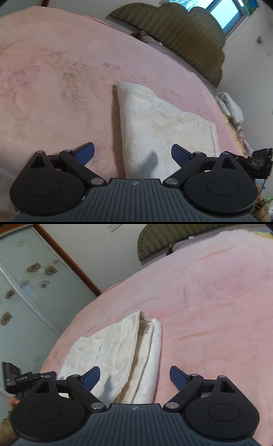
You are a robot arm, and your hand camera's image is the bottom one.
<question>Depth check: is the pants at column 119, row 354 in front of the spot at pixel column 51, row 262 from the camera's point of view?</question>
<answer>yes</answer>
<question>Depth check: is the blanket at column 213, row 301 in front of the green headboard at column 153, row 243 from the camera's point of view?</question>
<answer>yes</answer>
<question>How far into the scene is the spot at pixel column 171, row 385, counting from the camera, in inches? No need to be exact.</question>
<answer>Depth: 5 inches.</answer>
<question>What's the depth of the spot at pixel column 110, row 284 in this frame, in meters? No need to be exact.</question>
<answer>Depth: 1.57 meters.</answer>
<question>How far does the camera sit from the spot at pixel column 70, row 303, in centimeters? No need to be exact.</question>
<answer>Looks like 129 centimeters.</answer>
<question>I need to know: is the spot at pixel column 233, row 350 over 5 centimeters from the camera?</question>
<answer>yes</answer>
